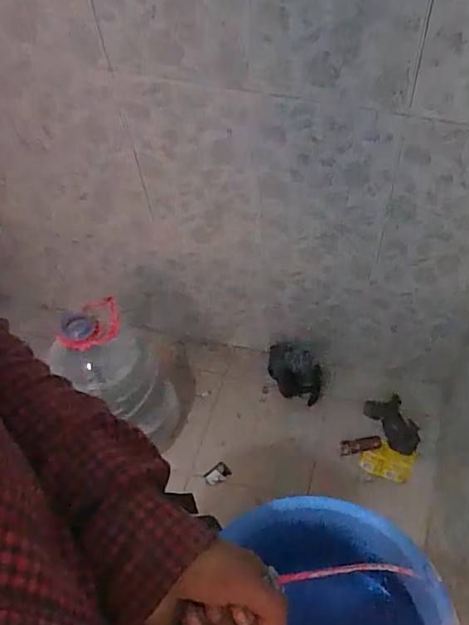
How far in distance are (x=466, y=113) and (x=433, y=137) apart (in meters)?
0.059

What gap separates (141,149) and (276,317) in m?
0.492

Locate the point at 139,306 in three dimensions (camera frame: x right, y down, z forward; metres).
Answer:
(-0.241, -0.008, 1.438)

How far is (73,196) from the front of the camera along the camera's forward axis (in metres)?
1.231

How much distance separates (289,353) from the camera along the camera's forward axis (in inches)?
51.96

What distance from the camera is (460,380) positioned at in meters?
1.217

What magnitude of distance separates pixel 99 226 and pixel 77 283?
0.733 feet

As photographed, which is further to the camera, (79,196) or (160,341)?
(160,341)

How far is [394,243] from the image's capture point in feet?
3.362

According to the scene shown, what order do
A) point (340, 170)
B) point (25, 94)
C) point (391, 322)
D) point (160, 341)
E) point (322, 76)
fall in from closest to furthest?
point (322, 76) → point (340, 170) → point (25, 94) → point (391, 322) → point (160, 341)

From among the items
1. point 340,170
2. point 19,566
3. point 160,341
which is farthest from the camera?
point 160,341

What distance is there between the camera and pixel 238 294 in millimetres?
1299

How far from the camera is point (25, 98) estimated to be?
1066mm

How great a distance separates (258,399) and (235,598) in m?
1.092

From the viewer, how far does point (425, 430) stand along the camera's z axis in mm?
1286

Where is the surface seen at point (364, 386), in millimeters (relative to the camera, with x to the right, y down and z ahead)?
(349, 201, 1358)

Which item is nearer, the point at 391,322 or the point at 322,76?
the point at 322,76

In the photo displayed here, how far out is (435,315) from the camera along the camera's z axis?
1.127 meters

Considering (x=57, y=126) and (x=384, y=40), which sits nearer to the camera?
(x=384, y=40)

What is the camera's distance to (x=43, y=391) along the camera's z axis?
0.353m

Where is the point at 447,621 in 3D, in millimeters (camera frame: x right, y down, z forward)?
(187, 271, 414)

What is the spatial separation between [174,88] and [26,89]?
29.1cm

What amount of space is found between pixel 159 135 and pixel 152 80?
95 mm
